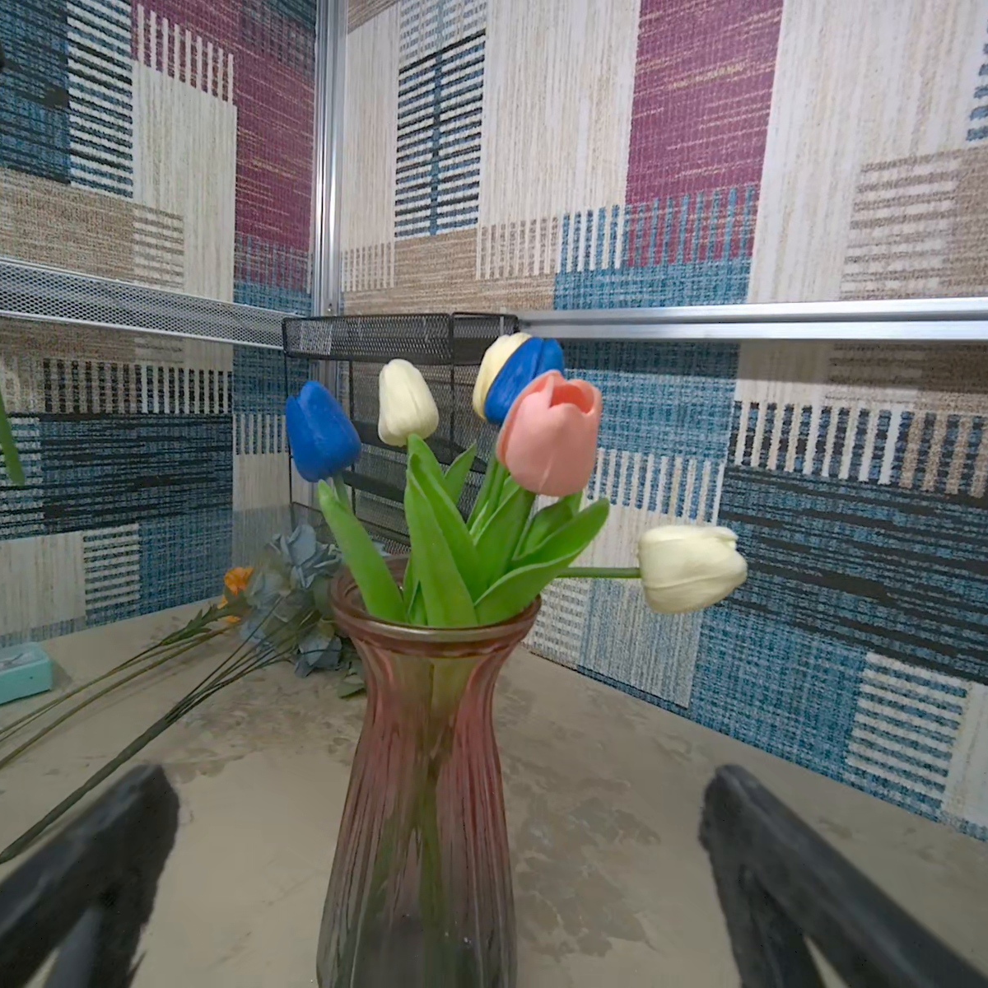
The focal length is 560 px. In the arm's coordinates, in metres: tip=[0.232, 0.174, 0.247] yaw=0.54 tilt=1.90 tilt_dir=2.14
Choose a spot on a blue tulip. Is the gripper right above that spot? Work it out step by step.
Blue tulip: at (323, 437)
Where the gripper would land: below the picture
Offset right in the picture ≈ -0.055 m
Offset up in the picture ≈ 0.177 m
Picture right, in the arm's axes = (cos(yaw), sin(yaw)) = (cos(0.54), sin(0.54)) = (0.858, 0.514)
Picture up, in the arm's axes = (-sin(yaw), cos(yaw)) = (-0.514, 0.858)
Move = offset right · picture right + offset up · picture up = -0.055 · (0.858, 0.514) + 0.177 · (-0.514, 0.858) = (-0.138, 0.124) m
New position = tip + move = (0.232, 0.174) + (-0.138, 0.124) = (0.094, 0.298) m
Length of the move = √((-0.138)² + 0.124²) = 0.186 m
Lined up (within 0.02 m)? 0.186 ≥ 0.02, so no
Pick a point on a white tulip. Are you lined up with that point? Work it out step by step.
White tulip: at (690, 561)
Where the gripper would land: below the picture
Offset right in the picture ≈ 0.106 m
Offset up in the picture ≈ 0.136 m
Picture right, in the arm's axes = (cos(yaw), sin(yaw)) = (cos(0.54), sin(0.54)) = (0.858, 0.514)
Picture up, in the arm's axes = (-sin(yaw), cos(yaw)) = (-0.514, 0.858)
Move = offset right · picture right + offset up · picture up = 0.106 · (0.858, 0.514) + 0.136 · (-0.514, 0.858) = (0.021, 0.171) m
New position = tip + move = (0.232, 0.174) + (0.021, 0.171) = (0.253, 0.345) m
Length of the move = √(0.021² + 0.171²) = 0.172 m
Lined up (within 0.02 m)? 0.172 ≥ 0.02, so no
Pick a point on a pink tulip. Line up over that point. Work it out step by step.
Pink tulip: at (553, 420)
Where the gripper would land: below the picture
Offset right in the picture ≈ 0.035 m
Offset up in the picture ≈ 0.091 m
Picture right, in the arm's axes = (cos(yaw), sin(yaw)) = (cos(0.54), sin(0.54)) = (0.858, 0.514)
Picture up, in the arm's axes = (-sin(yaw), cos(yaw)) = (-0.514, 0.858)
Move = offset right · picture right + offset up · picture up = 0.035 · (0.858, 0.514) + 0.091 · (-0.514, 0.858) = (-0.017, 0.096) m
New position = tip + move = (0.232, 0.174) + (-0.017, 0.096) = (0.215, 0.270) m
Length of the move = √((-0.017)² + 0.096²) = 0.097 m
Already lined up (within 0.02 m)? 0.097 ≥ 0.02, so no
